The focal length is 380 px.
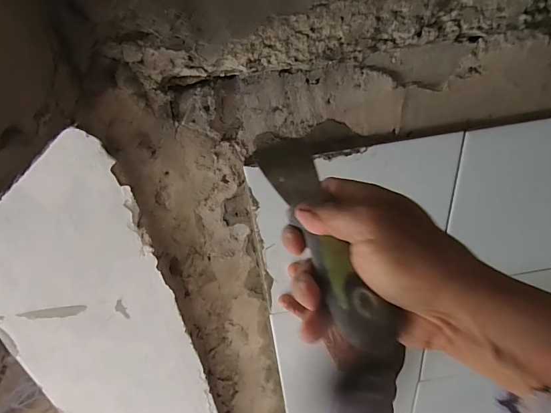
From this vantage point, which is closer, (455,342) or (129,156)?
(455,342)

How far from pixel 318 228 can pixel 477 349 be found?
10.1cm

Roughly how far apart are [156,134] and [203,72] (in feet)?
0.21

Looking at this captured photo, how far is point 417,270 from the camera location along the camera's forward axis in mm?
180

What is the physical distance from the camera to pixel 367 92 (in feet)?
1.06

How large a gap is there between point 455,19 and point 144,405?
54.3cm

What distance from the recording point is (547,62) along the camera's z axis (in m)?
0.33

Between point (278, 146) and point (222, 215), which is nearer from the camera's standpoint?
point (278, 146)

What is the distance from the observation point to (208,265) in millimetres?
410

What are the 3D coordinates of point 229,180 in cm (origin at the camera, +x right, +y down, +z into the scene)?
(-4.2, -2.4, 35.0)

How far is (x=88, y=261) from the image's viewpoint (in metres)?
0.35

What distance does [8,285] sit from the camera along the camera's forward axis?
13.74 inches

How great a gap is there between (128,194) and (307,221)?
16.7 cm

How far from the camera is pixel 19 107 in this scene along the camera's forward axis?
0.658ft

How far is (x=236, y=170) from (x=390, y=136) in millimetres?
143

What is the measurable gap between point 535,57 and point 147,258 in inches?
15.01

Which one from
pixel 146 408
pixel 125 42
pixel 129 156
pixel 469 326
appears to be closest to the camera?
pixel 469 326

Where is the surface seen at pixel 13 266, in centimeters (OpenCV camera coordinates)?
(-23.6, 5.4, 33.8)

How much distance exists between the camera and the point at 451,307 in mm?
183

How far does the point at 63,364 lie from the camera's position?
42.1cm

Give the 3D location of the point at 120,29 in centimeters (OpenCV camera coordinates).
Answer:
(-11.1, -12.7, 27.1)

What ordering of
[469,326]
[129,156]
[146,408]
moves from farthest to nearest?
[146,408]
[129,156]
[469,326]

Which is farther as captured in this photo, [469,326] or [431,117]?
[431,117]
